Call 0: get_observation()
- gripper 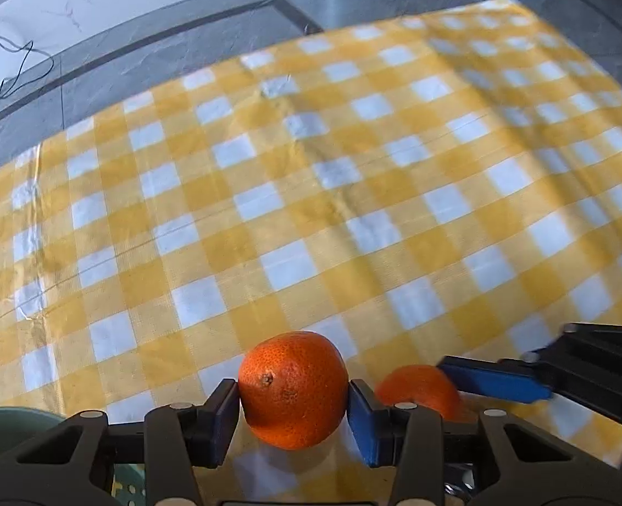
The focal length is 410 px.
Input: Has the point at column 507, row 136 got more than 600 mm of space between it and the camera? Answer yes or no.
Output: no
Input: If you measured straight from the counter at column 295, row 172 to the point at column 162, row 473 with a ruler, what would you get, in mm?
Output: 258
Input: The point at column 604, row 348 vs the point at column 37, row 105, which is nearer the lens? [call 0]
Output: point at column 604, row 348
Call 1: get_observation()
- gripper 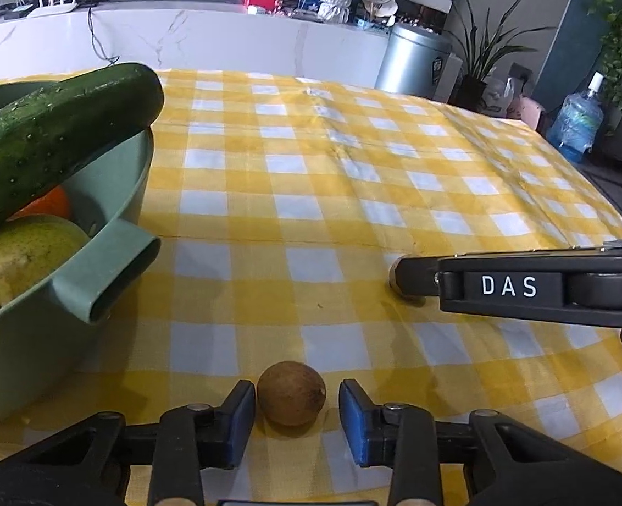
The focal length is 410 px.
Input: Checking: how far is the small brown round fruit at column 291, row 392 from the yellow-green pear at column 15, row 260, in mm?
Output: 112
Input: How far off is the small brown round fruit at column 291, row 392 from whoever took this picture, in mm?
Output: 150
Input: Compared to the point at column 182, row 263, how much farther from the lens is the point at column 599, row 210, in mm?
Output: 233
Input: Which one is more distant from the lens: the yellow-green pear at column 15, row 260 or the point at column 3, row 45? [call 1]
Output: point at column 3, row 45
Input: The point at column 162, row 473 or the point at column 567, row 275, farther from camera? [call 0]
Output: point at column 567, row 275
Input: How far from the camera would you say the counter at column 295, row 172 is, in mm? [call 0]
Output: 303
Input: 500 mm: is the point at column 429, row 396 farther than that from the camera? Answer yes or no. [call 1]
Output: no
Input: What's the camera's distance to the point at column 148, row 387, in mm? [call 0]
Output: 227
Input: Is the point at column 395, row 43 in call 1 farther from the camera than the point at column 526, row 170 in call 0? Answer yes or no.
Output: yes
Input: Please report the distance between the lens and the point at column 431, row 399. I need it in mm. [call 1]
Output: 184
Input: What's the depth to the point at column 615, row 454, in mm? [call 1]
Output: 175
